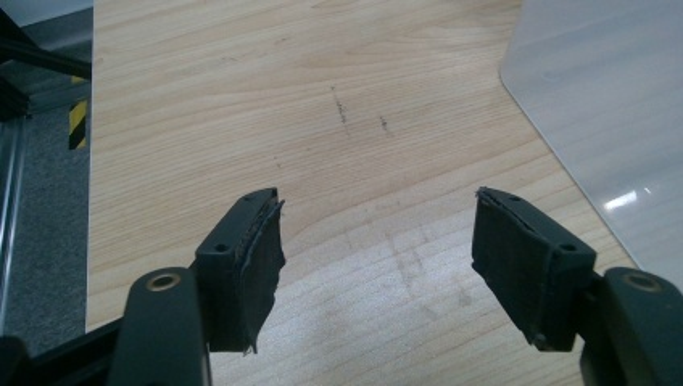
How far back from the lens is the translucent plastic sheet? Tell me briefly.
The depth of the translucent plastic sheet is 17.1 centimeters.

